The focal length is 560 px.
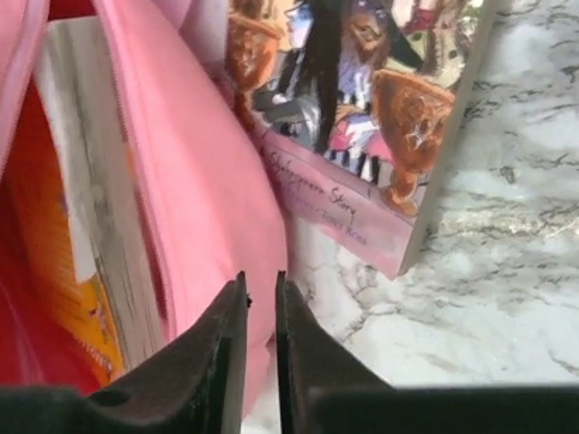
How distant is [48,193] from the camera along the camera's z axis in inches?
12.21

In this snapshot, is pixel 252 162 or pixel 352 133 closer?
pixel 352 133

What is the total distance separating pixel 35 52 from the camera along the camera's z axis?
0.249 meters

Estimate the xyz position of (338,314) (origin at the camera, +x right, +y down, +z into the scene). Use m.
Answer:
(0.026, 0.053, 0.297)

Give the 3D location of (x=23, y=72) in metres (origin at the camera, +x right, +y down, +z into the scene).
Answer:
(-0.120, -0.065, 0.247)

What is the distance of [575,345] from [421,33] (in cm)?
13.5

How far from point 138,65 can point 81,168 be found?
2.36 inches

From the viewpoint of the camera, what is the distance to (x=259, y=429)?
1.273 feet

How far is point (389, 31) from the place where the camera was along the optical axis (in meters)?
0.213

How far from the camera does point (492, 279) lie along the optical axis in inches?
9.07

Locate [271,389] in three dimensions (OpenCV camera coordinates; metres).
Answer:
(-0.012, 0.113, 0.362)

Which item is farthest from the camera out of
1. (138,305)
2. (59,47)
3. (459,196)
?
(138,305)

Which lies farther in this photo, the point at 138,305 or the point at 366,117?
the point at 138,305

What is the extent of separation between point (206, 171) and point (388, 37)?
10.0 centimetres

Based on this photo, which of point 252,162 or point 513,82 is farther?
point 252,162

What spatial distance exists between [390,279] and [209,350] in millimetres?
153

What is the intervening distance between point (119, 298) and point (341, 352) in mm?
223

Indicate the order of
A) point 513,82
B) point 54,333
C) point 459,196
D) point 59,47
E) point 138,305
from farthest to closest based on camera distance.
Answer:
point 54,333 → point 138,305 → point 59,47 → point 459,196 → point 513,82

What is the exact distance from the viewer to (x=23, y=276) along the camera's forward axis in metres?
0.390

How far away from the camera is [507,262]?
224mm

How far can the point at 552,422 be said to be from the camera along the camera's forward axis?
3.3cm

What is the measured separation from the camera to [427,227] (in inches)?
9.57

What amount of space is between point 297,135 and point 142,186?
7.6cm
